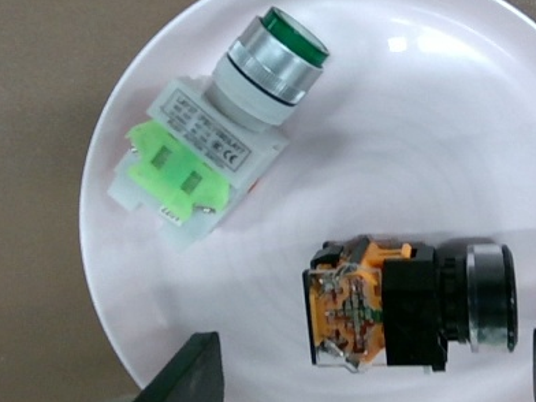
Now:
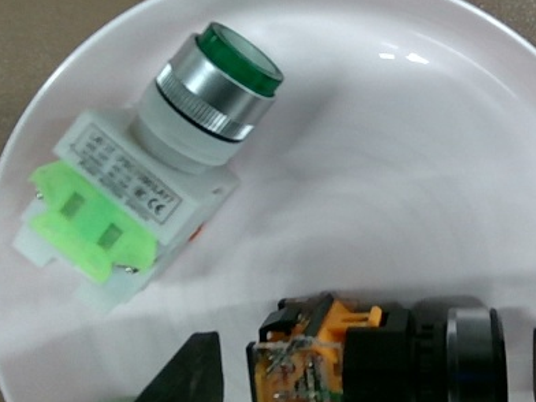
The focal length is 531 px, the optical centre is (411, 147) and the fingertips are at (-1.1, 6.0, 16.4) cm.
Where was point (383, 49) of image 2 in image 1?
[412, 30]
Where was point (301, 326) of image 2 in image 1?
[344, 260]
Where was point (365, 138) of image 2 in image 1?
[397, 105]
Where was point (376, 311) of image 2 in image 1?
[407, 247]
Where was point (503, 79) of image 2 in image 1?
[513, 54]
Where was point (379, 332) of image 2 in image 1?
[411, 261]
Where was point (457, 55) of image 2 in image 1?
[475, 34]
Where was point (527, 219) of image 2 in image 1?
[532, 172]
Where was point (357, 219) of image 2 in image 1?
[389, 173]
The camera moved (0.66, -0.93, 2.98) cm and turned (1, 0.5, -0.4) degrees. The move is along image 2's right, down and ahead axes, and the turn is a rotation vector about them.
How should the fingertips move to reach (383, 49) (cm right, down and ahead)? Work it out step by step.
Same point in image 1: (412, 30)
Lens distortion: small
With the camera's turn undone = (412, 30) rotated by (-1, -0.5, 0.4) degrees = (408, 40)
Shift in x = 408 - 383 = 25 px
Pixels from centre = 408 - 411 = -3 px
Depth = (focal length × move right - pixels from centre × move ahead) / shift = (531 × 0.66 - (-3) × 2.98) / 25 = (350.46 - (-8.94)) / 25 = 359.4 / 25 = 14.4 cm
Right of the camera = (x - centre x) × depth / focal length = (383 - 411) × 14.4 / 531 = -0.8 cm
Down from the camera = (y - centre y) × depth / focal length = (49 - 147) × 14.4 / 531 = -2.7 cm
From the fingertips = (right, down, depth) - fingertips = (-0.8, -2.7, 14.4) - (-1.1, 6.0, 16.4) = (0.3, -8.7, -2.0) cm
If I closed now, would that point be between the fingertips? no
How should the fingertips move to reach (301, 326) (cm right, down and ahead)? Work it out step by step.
Same point in image 1: (344, 260)
Lens distortion: small
With the camera's turn undone = (344, 260) rotated by (-1, -0.5, 0.4) degrees = (338, 269)
Shift in y = 269 - 326 = -57 px
Pixels from centre = 269 - 147 = 122 px
Depth = (focal length × move down - pixels from centre × move ahead) / shift = (531 × (-0.93) - 122 × 2.98) / (-57) = (-493.83 - 363.56) / (-57) = -857.39 / (-57) = 15.0 cm
Right of the camera = (x - centre x) × depth / focal length = (301 - 411) × 15.0 / 531 = -3.1 cm
Down from the camera = (y - centre y) × depth / focal length = (326 - 147) × 15.0 / 531 = 5.1 cm
From the fingertips = (right, down, depth) - fingertips = (-3.1, 5.1, 15.0) - (-1.1, 6.0, 16.4) = (-2.0, -0.9, -1.4) cm
If I closed now, would that point be between the fingertips? maybe
